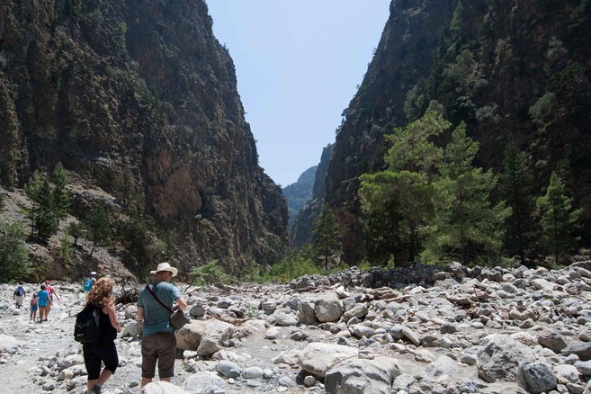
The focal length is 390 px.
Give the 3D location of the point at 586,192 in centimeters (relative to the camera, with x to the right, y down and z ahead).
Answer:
(2646, -35, 3736)

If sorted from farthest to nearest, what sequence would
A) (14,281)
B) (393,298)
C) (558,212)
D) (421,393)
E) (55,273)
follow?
(55,273), (558,212), (14,281), (393,298), (421,393)

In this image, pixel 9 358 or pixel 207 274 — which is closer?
pixel 9 358

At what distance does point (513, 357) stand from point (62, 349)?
27.1 feet

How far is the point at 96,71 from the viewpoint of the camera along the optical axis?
6891 centimetres

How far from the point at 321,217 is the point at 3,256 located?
43.1 m

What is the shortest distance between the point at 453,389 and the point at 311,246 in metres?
60.9

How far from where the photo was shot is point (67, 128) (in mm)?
59861

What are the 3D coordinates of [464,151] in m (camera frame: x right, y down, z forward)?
(10.53, -2.83, 25.20)

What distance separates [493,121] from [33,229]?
5624 centimetres

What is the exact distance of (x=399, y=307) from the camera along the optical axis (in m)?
10.1

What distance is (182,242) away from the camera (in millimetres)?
72123

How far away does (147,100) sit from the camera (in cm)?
7772

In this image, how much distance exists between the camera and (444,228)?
22066mm

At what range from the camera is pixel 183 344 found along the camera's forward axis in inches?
275

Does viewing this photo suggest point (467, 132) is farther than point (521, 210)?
Yes

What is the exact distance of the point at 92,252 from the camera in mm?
46685

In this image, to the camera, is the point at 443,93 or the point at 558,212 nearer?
the point at 558,212

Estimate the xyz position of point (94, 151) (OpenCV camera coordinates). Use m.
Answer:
(-32.70, -7.35, 62.03)

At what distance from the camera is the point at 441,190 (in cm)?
1932

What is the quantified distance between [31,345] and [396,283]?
505 inches

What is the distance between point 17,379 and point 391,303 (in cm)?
837

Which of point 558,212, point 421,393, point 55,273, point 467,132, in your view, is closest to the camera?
point 421,393
